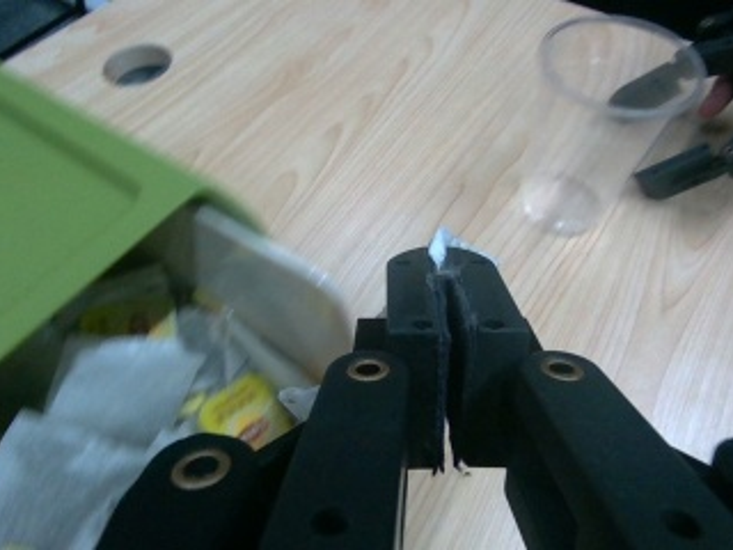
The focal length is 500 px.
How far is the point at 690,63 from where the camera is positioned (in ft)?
0.673

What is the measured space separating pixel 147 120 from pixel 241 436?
253 mm

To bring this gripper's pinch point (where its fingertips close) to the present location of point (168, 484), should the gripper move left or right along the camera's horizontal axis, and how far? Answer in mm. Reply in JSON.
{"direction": "left", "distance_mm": 37}

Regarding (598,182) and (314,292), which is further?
(598,182)

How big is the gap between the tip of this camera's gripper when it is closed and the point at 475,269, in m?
0.016

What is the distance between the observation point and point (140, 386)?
16.5 centimetres

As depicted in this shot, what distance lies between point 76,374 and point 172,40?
0.326 m

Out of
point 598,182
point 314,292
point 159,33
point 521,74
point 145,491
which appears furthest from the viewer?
point 159,33

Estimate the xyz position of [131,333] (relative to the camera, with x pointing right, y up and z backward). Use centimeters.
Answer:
(-8.9, -2.2, -19.3)

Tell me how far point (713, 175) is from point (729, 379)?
0.110 meters

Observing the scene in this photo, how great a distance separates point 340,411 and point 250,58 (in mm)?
367

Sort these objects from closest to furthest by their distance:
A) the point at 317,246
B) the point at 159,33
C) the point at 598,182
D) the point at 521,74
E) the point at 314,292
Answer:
the point at 314,292, the point at 598,182, the point at 317,246, the point at 521,74, the point at 159,33

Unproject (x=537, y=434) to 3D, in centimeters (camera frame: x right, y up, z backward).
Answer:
(2.3, -2.2, -6.6)

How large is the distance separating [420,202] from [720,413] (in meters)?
0.184

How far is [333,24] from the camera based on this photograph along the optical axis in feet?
1.290

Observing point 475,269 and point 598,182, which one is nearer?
point 475,269

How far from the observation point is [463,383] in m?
0.081

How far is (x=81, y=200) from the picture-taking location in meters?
0.136

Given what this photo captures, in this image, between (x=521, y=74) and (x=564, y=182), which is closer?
(x=564, y=182)

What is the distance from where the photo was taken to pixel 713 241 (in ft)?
0.878

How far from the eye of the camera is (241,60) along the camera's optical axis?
1.224 ft

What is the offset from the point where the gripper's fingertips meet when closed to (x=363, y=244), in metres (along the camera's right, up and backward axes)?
(-0.017, 0.025, -0.167)

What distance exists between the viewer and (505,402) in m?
0.080

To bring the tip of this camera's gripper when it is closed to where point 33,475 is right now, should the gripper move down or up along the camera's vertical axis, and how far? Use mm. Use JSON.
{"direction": "down", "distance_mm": 53}

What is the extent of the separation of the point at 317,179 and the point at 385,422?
0.258 metres

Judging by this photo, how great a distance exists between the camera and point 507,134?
0.321 meters

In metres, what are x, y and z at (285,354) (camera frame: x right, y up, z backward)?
(-0.029, -0.029, -0.182)
